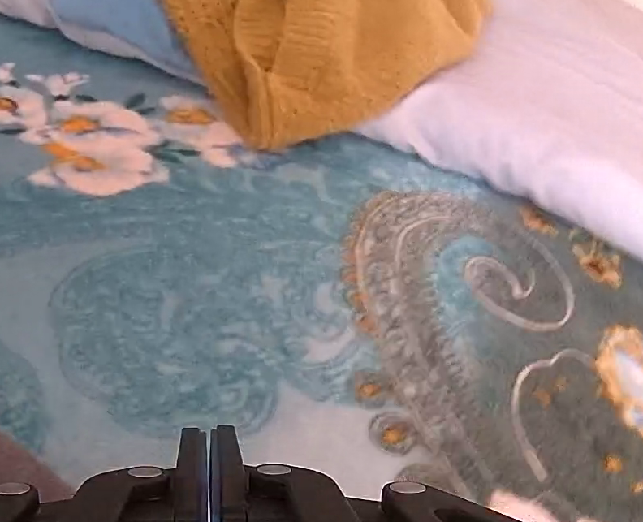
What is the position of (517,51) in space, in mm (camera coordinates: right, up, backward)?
(187, 193, -524)

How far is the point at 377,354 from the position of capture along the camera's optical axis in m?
0.287

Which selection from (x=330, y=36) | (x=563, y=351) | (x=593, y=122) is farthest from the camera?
(x=593, y=122)

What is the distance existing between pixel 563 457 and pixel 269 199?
0.214m

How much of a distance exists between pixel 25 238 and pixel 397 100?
256mm

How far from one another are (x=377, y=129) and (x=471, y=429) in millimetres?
222

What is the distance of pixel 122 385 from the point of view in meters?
0.237

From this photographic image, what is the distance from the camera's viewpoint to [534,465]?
26.4 cm

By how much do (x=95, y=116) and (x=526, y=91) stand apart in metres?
0.325

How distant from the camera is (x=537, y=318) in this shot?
342mm

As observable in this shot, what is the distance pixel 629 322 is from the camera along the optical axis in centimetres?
36.8

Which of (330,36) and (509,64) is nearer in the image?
(330,36)

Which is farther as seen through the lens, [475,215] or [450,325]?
[475,215]

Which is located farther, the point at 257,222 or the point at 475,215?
the point at 475,215

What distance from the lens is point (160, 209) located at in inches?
12.73

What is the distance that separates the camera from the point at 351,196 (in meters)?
0.375

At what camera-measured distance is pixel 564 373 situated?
316mm

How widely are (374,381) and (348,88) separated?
0.644ft

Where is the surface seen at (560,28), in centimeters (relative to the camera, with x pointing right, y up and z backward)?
(28.5, 26.7, -63.2)

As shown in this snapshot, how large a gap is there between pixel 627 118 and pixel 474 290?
28.2cm

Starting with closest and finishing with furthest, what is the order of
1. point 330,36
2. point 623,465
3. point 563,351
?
point 623,465 → point 563,351 → point 330,36

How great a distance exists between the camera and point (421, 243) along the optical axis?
0.360 metres

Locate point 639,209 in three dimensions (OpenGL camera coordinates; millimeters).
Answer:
(236, 40, -404)
